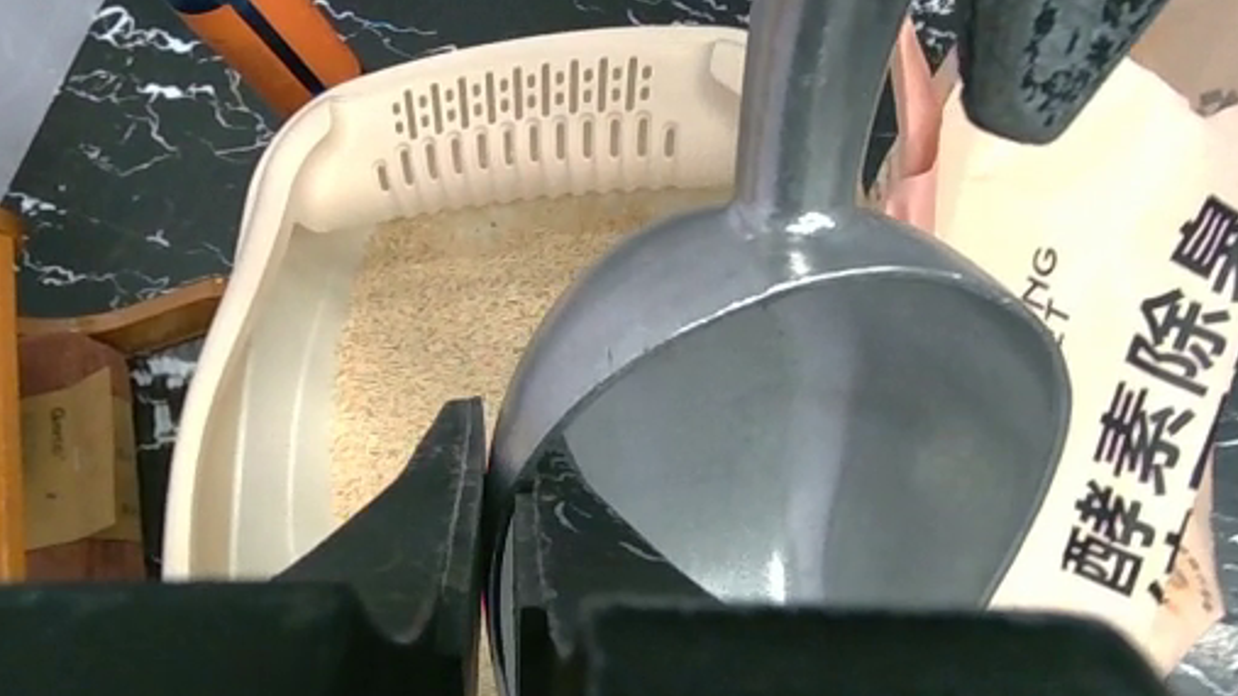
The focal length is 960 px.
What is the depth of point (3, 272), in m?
0.40
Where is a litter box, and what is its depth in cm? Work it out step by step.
Location: (426, 206)
Edge pixels: (171, 475), (645, 27)
Size in the image = √((645 - 171)² + (475 - 27)²) = 652 px
True size ≈ 27.6 cm
Depth = focal length × true size / size in the image = 960 × 27.6 / 652 = 40.6 cm
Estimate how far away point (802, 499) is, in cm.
16.0
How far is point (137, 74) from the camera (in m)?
0.62
